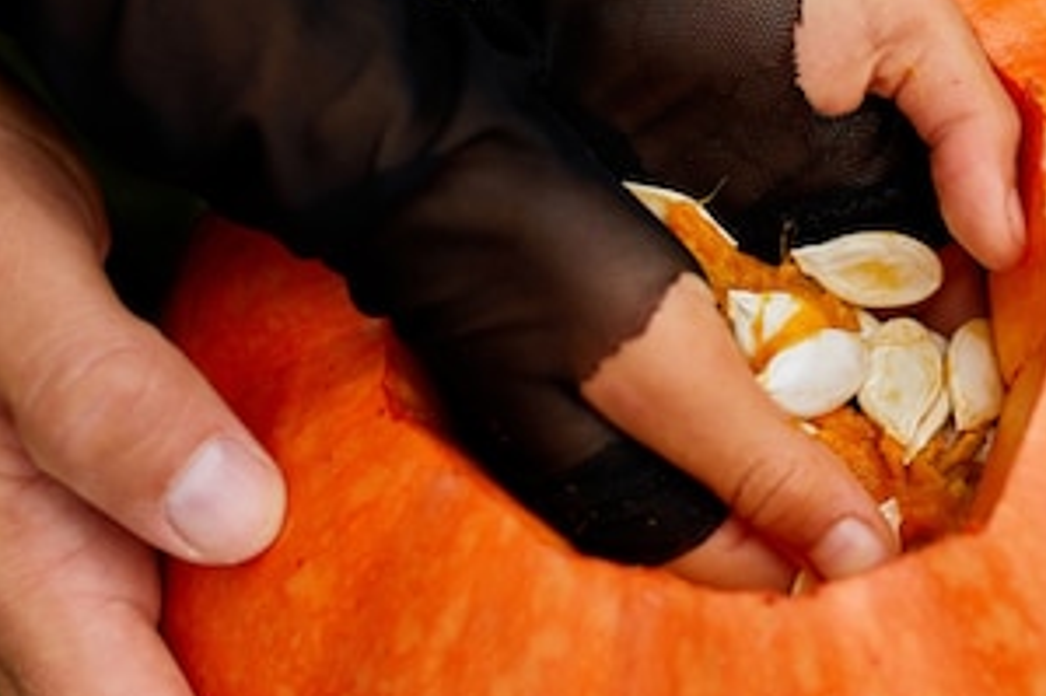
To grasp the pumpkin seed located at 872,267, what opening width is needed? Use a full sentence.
To fit around the pumpkin seed located at 872,267, the fingers should spread 11 millimeters.

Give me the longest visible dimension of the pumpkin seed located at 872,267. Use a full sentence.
From one end to the other, the pumpkin seed located at 872,267 is roughly 22 millimeters.

